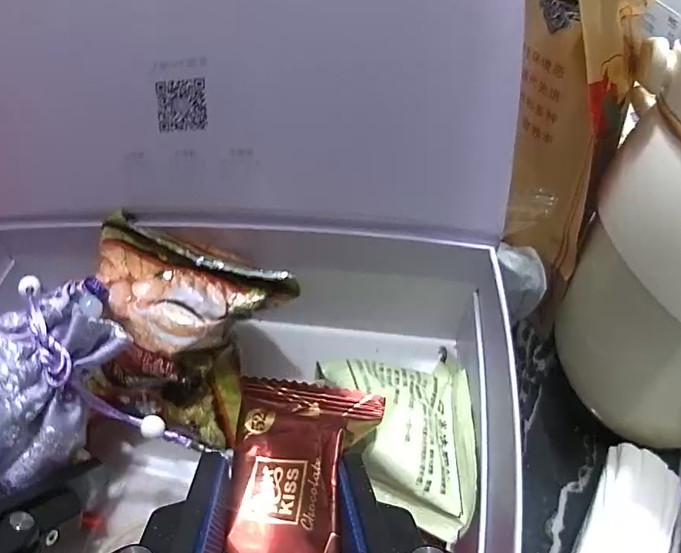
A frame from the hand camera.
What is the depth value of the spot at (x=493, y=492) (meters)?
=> Approximately 0.119 meters.
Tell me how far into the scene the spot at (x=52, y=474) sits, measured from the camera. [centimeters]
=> Approximately 11.5 centimeters.
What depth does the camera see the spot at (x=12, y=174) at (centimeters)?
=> Approximately 16.7 centimeters.
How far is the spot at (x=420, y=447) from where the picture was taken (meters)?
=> Approximately 0.135 meters.
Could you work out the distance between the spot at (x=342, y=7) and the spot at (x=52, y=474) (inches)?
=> Approximately 6.6 inches.
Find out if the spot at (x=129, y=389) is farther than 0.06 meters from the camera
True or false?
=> True.
